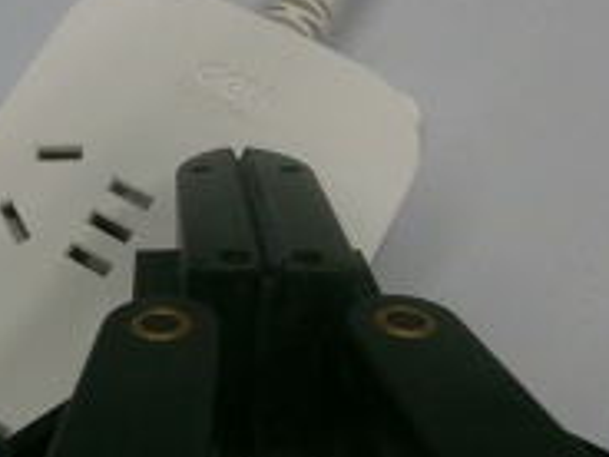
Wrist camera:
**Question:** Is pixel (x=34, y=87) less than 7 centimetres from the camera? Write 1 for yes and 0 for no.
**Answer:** 0

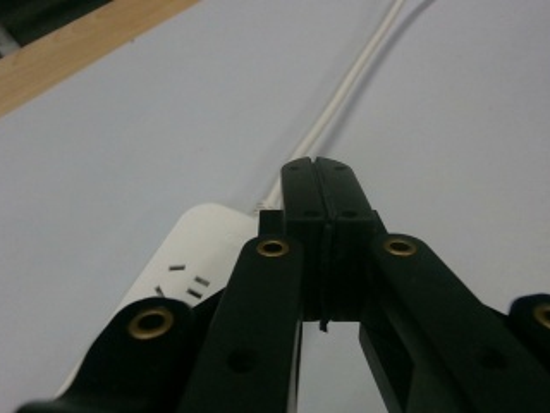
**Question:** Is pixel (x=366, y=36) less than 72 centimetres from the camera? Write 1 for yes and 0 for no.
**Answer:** 1

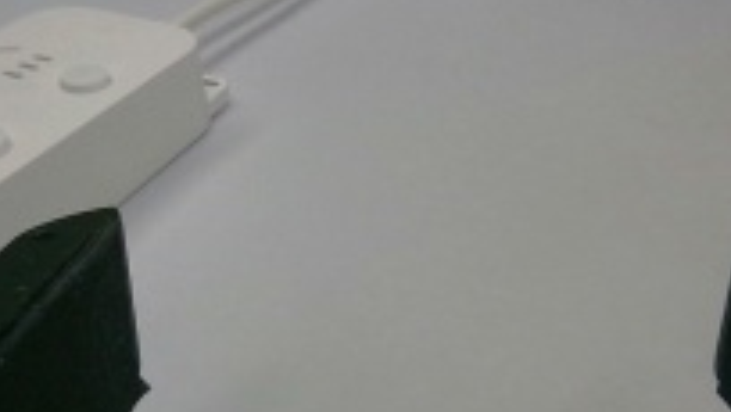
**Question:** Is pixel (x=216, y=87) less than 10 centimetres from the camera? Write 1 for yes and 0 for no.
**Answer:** 0

